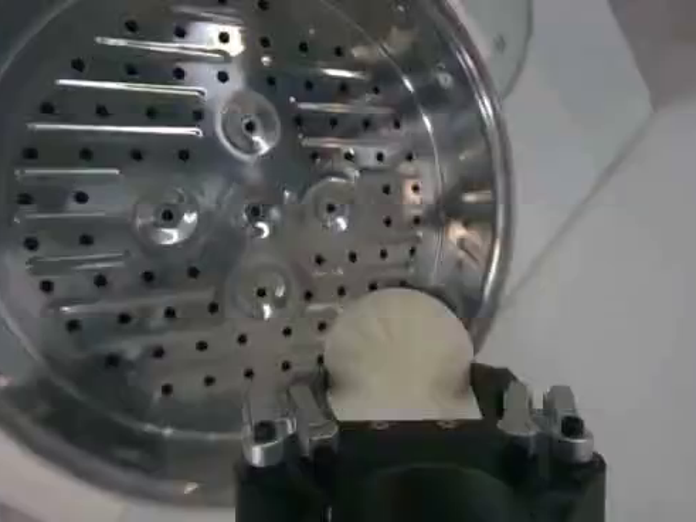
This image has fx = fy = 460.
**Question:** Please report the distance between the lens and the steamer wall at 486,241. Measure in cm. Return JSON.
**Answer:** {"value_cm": 29.8}

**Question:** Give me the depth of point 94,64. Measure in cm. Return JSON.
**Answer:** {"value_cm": 25.8}

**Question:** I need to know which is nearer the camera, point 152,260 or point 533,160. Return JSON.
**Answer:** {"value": "point 152,260"}

